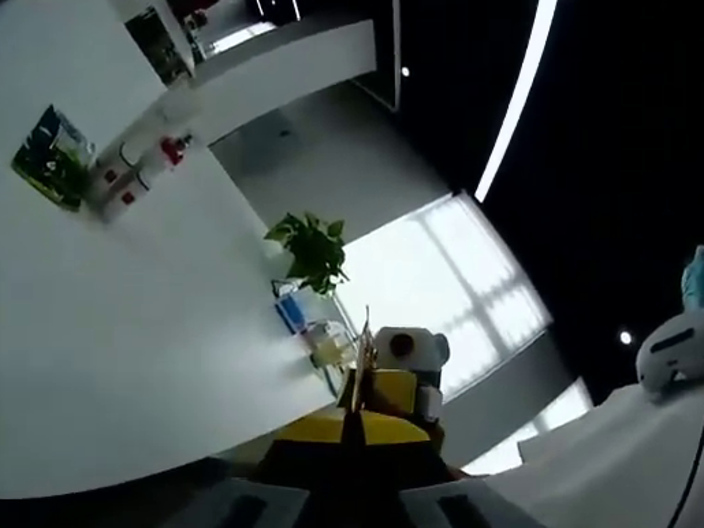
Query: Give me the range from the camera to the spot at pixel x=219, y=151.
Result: 3136 mm
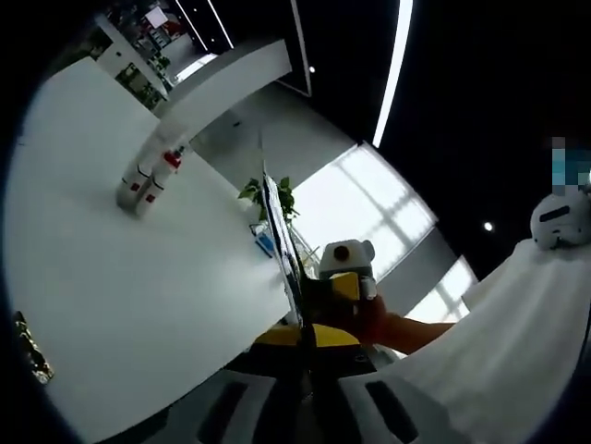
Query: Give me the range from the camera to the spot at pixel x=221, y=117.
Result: 2916 mm
